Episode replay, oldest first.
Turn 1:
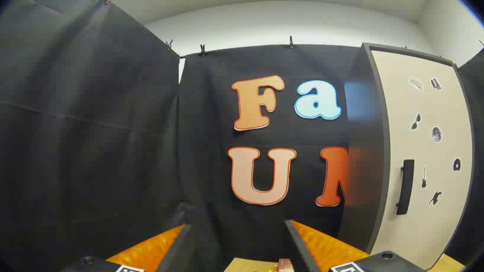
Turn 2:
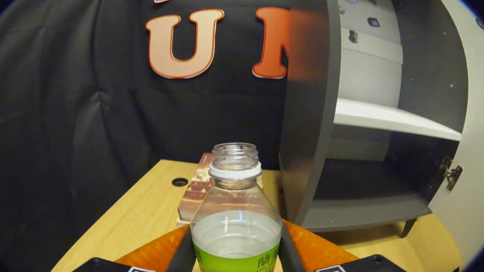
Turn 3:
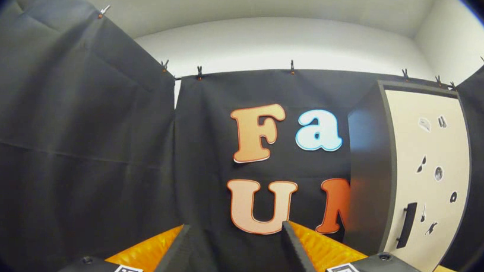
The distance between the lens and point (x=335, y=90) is 0.92 metres.
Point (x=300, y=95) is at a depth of 0.96 metres.
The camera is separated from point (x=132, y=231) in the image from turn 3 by 0.54 metres.
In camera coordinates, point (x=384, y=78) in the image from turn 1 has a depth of 0.39 metres.
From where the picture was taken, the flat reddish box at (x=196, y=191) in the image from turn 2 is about 0.37 metres away.
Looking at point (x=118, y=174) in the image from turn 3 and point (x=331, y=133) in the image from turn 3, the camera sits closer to point (x=118, y=174) in the image from turn 3.
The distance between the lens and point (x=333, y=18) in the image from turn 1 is 1.38 metres.
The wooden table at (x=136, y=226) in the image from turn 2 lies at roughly 0.38 metres from the camera.
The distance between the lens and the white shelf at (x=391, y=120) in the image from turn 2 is 0.19 metres.
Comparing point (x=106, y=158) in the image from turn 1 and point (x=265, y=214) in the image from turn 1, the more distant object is point (x=265, y=214) in the image from turn 1.
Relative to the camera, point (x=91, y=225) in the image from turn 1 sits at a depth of 0.40 metres.
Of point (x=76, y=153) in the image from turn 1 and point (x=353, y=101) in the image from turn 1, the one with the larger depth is point (x=353, y=101) in the image from turn 1.
